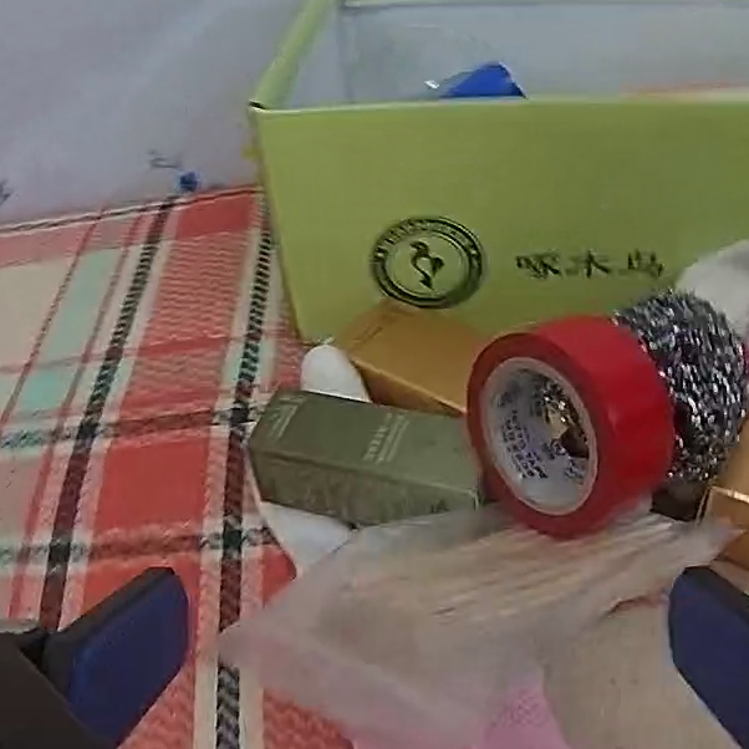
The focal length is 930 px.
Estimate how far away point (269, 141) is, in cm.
26.2
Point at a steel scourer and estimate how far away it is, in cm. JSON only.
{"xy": [696, 371], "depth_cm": 21.3}
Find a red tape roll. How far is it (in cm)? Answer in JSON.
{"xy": [570, 428], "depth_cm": 20.0}
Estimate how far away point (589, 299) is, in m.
0.291
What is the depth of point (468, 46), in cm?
39.5
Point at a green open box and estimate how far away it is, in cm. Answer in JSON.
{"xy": [676, 158], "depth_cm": 25.8}
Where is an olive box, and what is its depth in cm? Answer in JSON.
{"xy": [365, 465], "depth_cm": 22.2}
